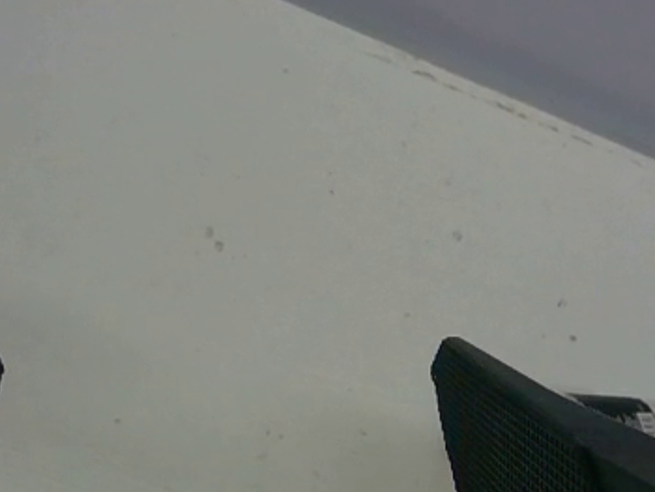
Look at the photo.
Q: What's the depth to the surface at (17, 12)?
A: around 503 mm
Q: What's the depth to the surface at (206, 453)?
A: around 401 mm
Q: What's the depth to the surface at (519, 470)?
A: around 109 mm
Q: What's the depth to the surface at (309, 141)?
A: around 538 mm
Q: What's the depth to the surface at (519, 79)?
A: around 651 mm
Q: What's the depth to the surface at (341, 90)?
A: around 573 mm
